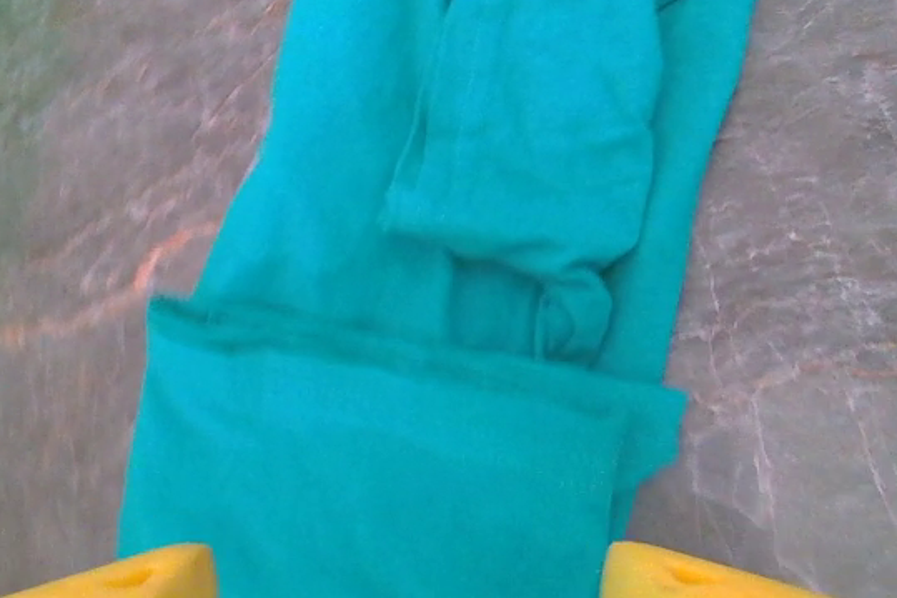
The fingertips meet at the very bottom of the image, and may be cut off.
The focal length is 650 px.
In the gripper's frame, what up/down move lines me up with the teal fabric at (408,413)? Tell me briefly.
The gripper should go 3 cm down.
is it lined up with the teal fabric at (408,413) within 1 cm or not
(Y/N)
N
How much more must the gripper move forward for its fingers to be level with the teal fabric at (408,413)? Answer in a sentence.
Ignoring sideways offset, the teal fabric at (408,413) is ahead of the fingertips along the approach axis by 9 cm.
